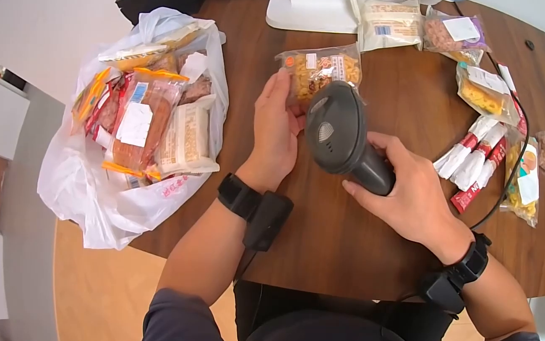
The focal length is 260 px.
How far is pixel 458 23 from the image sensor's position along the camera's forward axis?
0.912 ft

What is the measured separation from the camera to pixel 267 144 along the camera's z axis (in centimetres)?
29.0

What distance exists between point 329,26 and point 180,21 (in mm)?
286

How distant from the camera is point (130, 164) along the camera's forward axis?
324 mm

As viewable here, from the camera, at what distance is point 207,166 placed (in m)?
0.356

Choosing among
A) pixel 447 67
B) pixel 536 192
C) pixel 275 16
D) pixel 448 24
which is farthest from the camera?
pixel 275 16

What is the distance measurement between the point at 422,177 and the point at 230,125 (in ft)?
0.916

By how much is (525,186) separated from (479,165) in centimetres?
8.2

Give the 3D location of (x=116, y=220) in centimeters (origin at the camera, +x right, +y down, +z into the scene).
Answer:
(-21.4, 6.3, 30.1)

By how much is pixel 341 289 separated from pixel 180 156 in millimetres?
279

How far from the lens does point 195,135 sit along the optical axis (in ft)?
1.133

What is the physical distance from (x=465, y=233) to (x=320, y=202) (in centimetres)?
18.8

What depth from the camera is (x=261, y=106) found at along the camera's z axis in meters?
0.307

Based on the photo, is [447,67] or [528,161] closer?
[528,161]

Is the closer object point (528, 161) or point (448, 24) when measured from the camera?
point (528, 161)

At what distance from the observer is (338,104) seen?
23.4 centimetres

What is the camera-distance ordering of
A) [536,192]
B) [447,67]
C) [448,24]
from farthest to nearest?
[447,67], [448,24], [536,192]

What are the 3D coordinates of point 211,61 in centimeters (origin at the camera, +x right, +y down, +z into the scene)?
(-10.0, -17.7, 38.5)

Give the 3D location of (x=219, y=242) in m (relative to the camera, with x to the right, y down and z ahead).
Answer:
(-0.063, 0.083, 0.291)

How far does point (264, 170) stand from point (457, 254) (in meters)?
0.236

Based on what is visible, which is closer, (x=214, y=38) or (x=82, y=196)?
(x=82, y=196)

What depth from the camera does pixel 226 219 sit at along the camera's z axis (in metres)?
0.300

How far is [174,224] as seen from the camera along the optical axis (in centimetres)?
36.9
